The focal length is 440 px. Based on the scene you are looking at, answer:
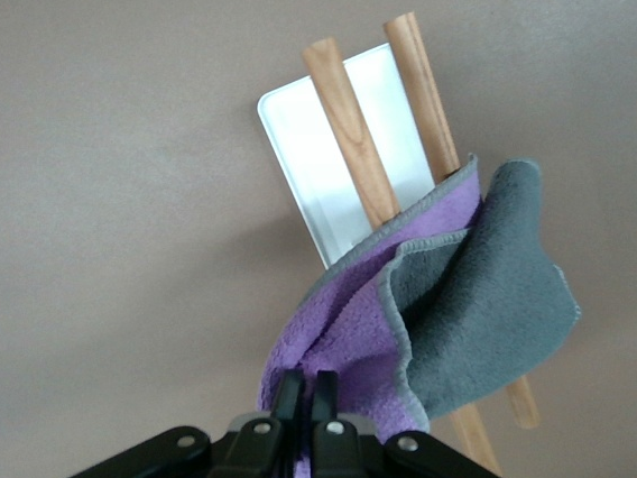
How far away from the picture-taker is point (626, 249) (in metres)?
0.34

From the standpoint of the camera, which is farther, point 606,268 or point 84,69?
point 606,268

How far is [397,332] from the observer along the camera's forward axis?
158mm

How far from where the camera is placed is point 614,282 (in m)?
0.35

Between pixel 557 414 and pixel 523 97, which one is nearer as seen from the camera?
pixel 523 97

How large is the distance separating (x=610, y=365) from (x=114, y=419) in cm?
41.8

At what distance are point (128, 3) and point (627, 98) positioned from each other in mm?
351

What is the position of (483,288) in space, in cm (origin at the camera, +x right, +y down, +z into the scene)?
(7.5, 2.2, 19.2)

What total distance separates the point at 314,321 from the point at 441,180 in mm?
99

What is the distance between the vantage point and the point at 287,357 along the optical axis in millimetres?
160

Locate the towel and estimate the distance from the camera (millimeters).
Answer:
(468, 299), 190 millimeters

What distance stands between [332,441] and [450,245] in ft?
0.39

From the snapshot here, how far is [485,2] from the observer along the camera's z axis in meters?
0.29

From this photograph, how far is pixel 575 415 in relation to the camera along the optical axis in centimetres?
37.7

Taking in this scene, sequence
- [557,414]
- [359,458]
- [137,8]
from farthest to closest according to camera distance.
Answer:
[557,414]
[137,8]
[359,458]

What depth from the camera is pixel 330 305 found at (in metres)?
0.17

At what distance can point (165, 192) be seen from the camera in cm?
30.3

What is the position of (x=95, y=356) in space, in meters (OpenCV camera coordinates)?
(-0.166, 0.088, 0.327)
